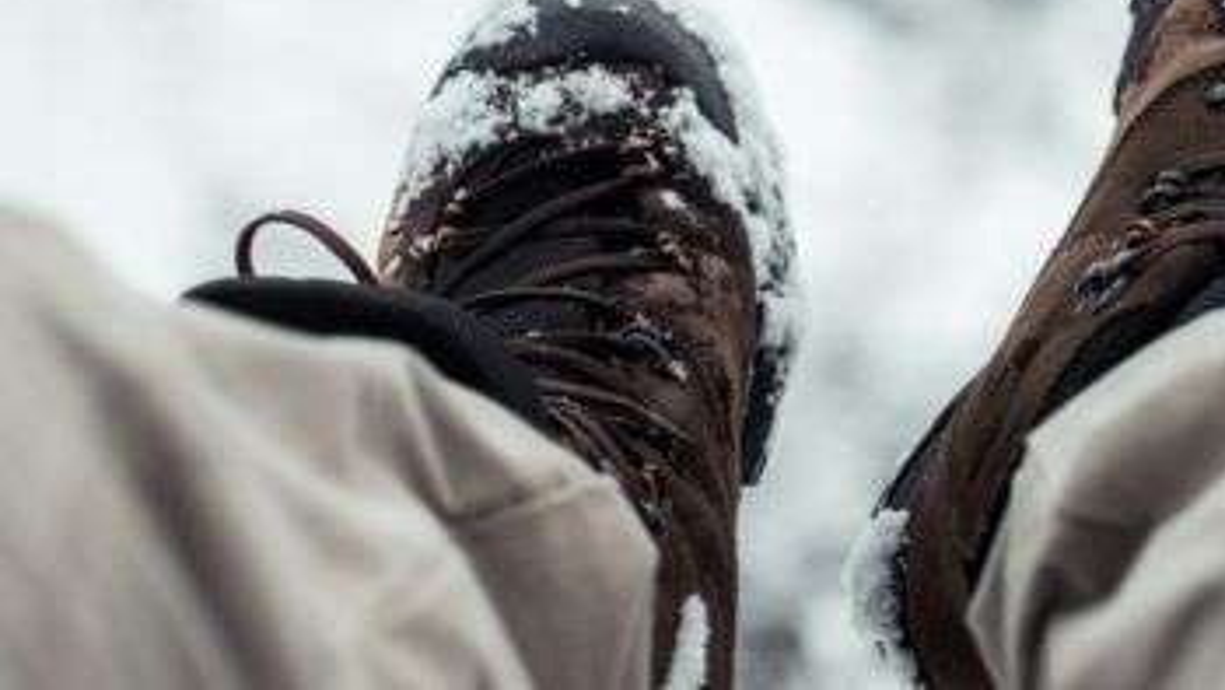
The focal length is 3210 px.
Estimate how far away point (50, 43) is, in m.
1.394
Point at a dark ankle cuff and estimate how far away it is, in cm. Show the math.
Position in the image: (386, 323)
Edge pixels: (187, 292), (533, 380)
Span in the image = sqrt((533 - 187)^2 + (380 - 292)^2) = 357 px
True span: about 10.5 cm
Distance from the camera = focal length * true span / span in the image = 3210 * 10.5 / 357 = 94.4 cm
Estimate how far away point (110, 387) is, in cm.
77.2
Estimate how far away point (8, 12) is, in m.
1.395
